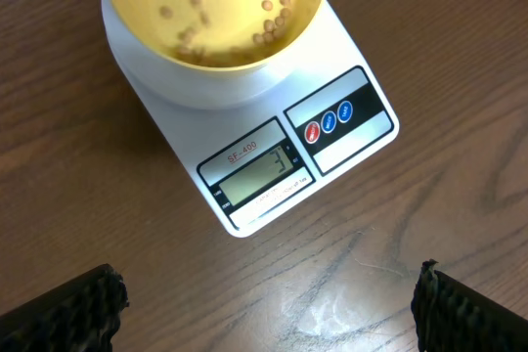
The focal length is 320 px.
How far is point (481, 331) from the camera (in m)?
0.07
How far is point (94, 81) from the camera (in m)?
0.24
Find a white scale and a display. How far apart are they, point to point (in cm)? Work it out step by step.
White scale: at (281, 126), depth ≈ 22.6 cm
Display: at (256, 175), depth ≈ 22.5 cm
Offset in the image plane ≈ 3.9 cm
Depth offset = 22.6 - 22.5 = 0.1 cm
Straight-line distance = √(offset in the image plane² + depth offset²) = √(3.9² + 0.1²) = 3.9 cm
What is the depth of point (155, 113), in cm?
21.7
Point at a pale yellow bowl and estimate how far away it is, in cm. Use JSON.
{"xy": [217, 35], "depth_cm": 19.8}
